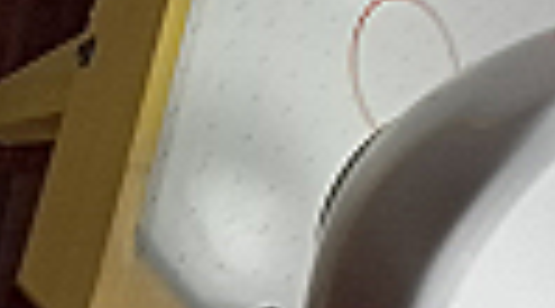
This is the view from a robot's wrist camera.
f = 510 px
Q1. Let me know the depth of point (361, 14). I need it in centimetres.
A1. 37.0 centimetres.

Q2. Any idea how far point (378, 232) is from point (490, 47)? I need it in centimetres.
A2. 41.5 centimetres.

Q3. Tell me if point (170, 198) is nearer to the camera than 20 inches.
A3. Yep.

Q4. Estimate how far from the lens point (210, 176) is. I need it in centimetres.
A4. 28.8 centimetres.

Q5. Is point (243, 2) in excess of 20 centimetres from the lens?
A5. Yep.

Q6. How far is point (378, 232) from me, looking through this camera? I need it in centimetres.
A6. 10.9 centimetres.

